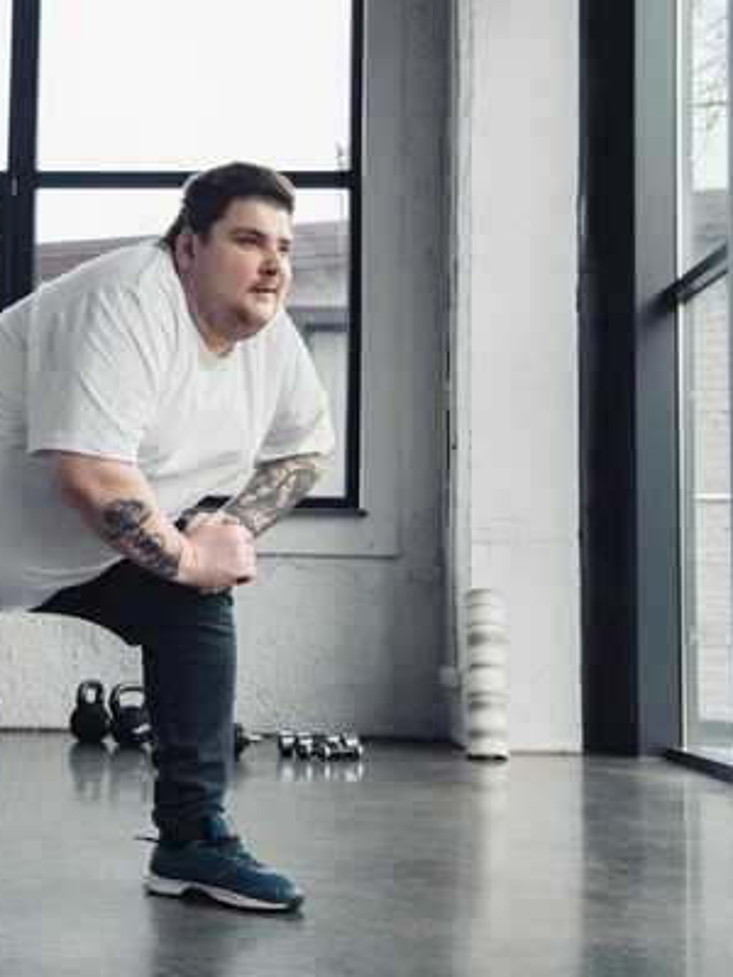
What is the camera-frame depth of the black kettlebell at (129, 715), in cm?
453.9
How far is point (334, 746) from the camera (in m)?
4.34
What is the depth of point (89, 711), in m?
4.67
